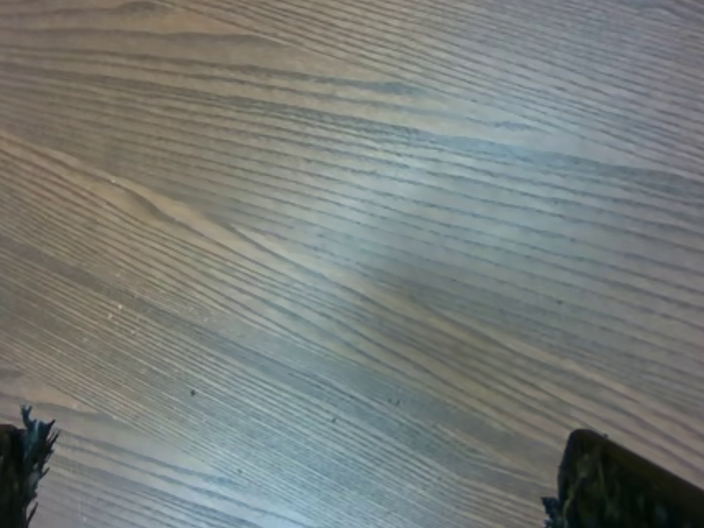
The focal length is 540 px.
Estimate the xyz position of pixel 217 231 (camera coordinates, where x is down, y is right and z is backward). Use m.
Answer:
(-0.022, -0.090, -0.349)

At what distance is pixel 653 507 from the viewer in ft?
0.248

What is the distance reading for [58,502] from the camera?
380 mm

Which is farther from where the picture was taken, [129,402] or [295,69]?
[129,402]

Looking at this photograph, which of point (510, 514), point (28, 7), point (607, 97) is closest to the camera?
point (607, 97)

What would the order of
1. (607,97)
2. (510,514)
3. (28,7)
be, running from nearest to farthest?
(607,97)
(510,514)
(28,7)

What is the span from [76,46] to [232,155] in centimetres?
14.1

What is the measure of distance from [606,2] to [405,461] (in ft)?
0.966

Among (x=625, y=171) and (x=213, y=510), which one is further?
(x=213, y=510)

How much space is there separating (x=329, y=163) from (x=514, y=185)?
111 millimetres

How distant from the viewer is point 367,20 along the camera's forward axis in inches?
12.92

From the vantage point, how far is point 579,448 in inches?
3.69

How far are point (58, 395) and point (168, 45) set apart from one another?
10.34 inches

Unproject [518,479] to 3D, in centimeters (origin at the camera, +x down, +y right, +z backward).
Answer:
(13.0, 10.0, -33.3)

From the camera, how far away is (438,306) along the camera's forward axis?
0.333m

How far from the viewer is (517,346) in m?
0.328

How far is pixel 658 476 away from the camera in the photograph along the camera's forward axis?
3.07 inches

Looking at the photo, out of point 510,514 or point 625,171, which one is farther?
point 510,514

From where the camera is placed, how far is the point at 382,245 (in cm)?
33.5

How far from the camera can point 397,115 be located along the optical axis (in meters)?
0.329

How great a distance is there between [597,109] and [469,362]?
0.537 feet

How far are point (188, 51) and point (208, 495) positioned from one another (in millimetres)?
303

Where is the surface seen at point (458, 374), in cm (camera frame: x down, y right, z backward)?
(6.7, 6.4, -33.4)
